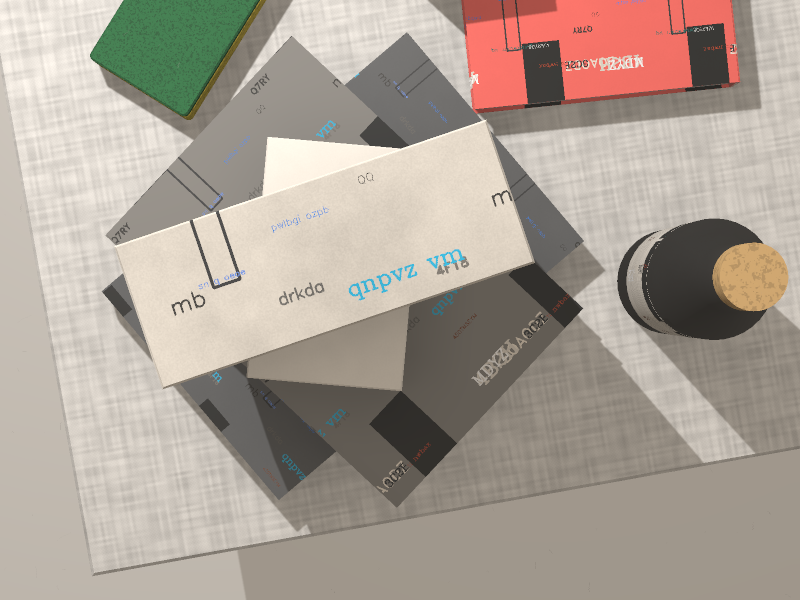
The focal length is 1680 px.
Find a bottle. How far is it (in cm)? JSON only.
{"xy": [701, 279], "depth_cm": 77.7}
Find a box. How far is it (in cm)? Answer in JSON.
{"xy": [324, 254], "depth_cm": 66.0}
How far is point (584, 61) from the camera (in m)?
0.942
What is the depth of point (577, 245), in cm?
94.1
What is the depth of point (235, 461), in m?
0.966
